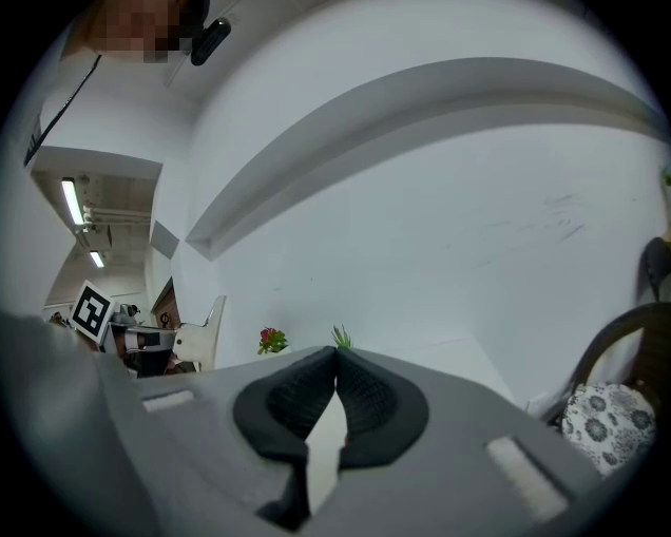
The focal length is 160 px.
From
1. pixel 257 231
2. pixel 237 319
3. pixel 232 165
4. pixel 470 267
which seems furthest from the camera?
pixel 237 319

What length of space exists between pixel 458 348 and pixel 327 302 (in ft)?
1.381

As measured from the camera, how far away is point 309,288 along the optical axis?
0.563 metres

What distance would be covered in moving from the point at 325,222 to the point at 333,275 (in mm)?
182

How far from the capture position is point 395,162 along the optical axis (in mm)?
408

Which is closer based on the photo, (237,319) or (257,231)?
(257,231)

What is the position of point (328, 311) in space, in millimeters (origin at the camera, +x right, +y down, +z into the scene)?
(-24, 149, 536)

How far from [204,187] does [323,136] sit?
63.9cm

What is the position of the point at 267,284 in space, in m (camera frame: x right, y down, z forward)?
(-0.295, 0.069, 0.658)

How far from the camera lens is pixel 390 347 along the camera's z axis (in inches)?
17.78

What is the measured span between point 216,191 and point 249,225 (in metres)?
0.211

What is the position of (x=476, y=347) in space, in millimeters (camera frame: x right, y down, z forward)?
(384, 218, 324)

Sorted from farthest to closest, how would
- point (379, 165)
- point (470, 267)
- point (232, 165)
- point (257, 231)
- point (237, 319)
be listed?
point (237, 319), point (257, 231), point (232, 165), point (379, 165), point (470, 267)

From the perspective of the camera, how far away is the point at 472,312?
1.145 feet

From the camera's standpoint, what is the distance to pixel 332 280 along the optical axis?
522mm

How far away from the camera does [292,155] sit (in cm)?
48.7

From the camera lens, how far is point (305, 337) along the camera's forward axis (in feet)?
1.932

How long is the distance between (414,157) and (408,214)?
179 mm

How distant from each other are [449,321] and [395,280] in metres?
0.197

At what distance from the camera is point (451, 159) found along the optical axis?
0.339m

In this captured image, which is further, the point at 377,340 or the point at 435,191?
the point at 377,340

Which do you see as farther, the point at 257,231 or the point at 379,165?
the point at 257,231

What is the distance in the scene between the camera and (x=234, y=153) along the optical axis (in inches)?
19.14
